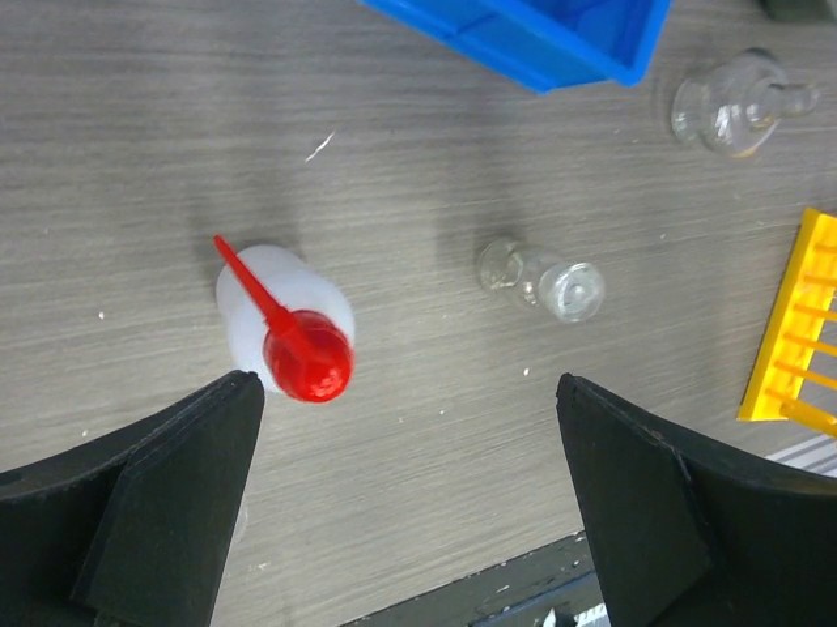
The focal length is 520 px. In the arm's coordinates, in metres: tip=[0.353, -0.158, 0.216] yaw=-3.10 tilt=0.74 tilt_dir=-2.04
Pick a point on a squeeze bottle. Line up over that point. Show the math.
Squeeze bottle: at (289, 319)
Spot straight below the gripper: (338, 320)
Error right in the image ≈ -0.023 m
Error up in the image ≈ 0.007 m
Image right, in the arm's axes = (cos(yaw), sin(yaw)) = (cos(-3.10), sin(-3.10)) = (-0.999, -0.042)
Image up, in the arm's axes = (-sin(yaw), cos(yaw)) = (0.042, -0.999)
Move = error right × image right + error up × image up = -0.023 × (-0.999, -0.042) + 0.007 × (0.042, -0.999) = (0.023, -0.006) m
New position = tip + move = (0.353, -0.158) + (0.023, -0.006) = (0.376, -0.164) m
Length of the move = √(0.023² + (-0.006)²) = 0.024 m
Lined up to begin with (within 0.02 m)? 0.024 ≥ 0.02, so no
